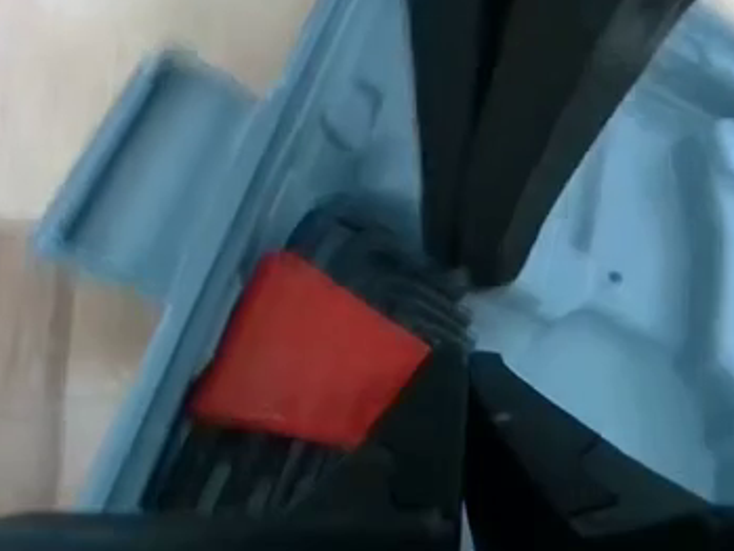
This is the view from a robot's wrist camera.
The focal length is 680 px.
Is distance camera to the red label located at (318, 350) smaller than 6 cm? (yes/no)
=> No.
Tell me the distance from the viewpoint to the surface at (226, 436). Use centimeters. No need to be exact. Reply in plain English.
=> The surface at (226, 436) sits 11 cm from the camera.
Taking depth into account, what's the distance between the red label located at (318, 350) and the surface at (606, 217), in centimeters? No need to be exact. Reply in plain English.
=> The actual distance between the red label located at (318, 350) and the surface at (606, 217) is close to 8 cm.
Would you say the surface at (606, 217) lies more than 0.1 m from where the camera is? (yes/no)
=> Yes.
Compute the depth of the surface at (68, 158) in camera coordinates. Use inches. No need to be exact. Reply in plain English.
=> From the lens, the surface at (68, 158) is about 5 in away.
